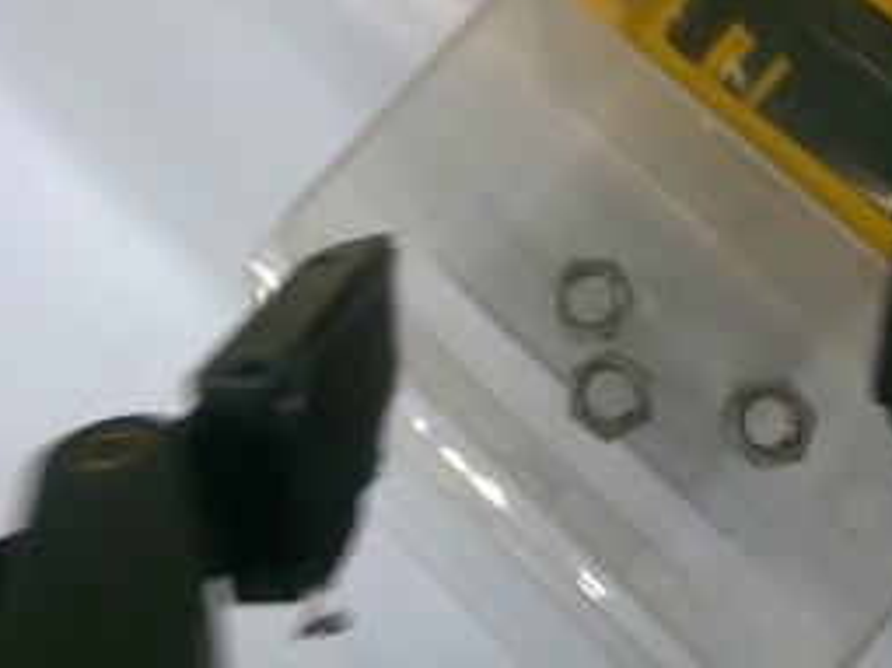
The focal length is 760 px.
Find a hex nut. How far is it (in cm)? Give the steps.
Location: (771, 389)
Edges: (725, 421), (813, 421)
Apparent size = 813 - 725 = 88 px
True size ≈ 2.4 cm
Depth = focal length × true size / apparent size = 760 × 2.4 / 88 = 20.7 cm
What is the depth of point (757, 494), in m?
0.218
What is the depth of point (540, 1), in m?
0.141
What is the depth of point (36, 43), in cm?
24.8
